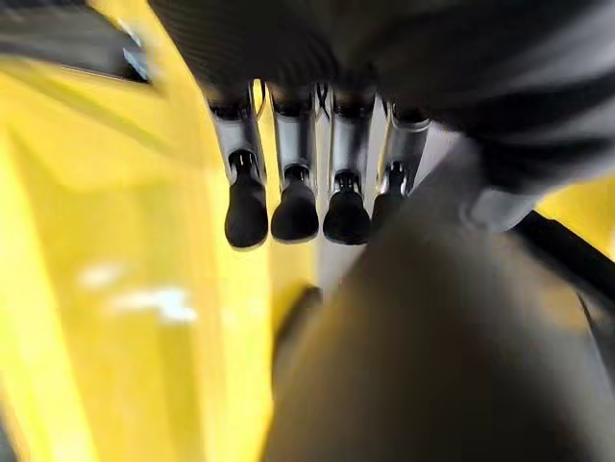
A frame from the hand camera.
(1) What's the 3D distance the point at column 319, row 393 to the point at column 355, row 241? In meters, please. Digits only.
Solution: 0.063
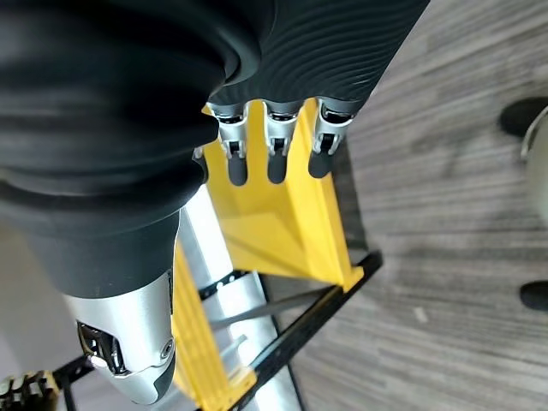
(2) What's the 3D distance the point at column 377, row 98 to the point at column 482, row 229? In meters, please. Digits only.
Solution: 0.329
